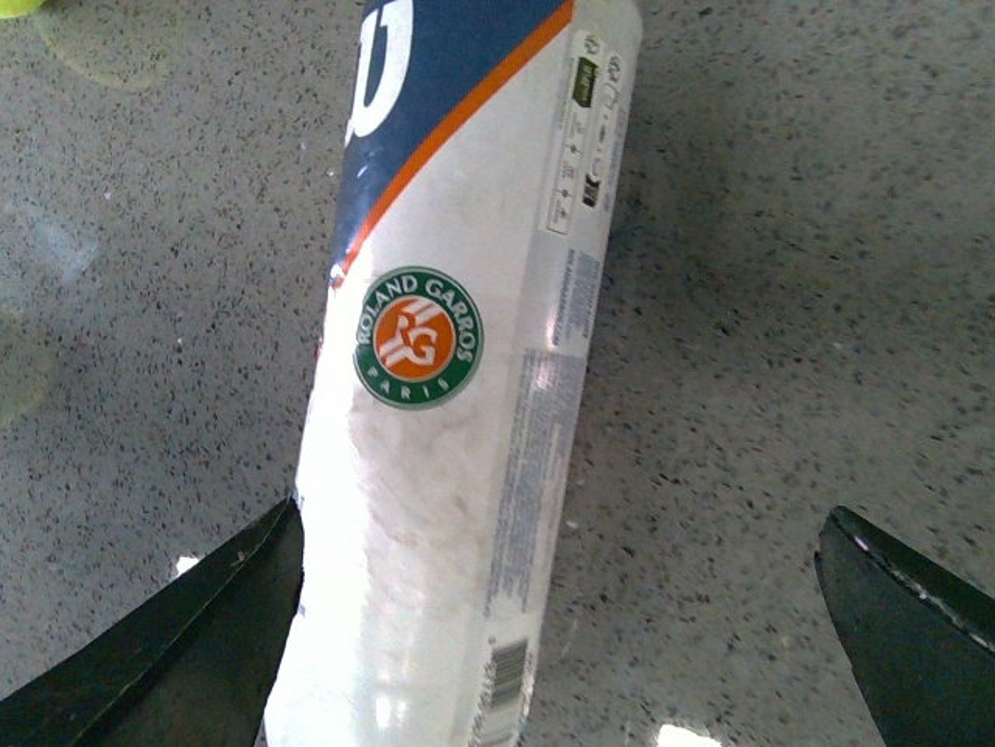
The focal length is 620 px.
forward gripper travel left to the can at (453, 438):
34 mm
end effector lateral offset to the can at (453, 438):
Left by 18 mm
